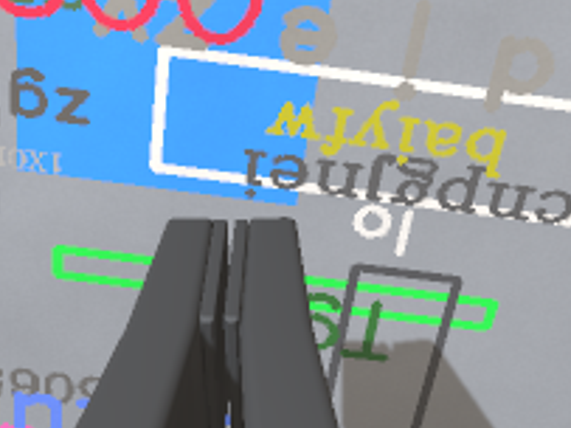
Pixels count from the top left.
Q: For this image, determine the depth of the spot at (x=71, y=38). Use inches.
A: 5.8
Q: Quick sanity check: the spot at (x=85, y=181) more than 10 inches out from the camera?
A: No
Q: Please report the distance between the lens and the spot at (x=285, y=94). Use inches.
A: 6.0
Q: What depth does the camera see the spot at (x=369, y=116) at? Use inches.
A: 6.1
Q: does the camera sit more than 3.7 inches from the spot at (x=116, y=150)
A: Yes
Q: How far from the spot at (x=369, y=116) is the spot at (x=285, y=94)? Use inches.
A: 0.6
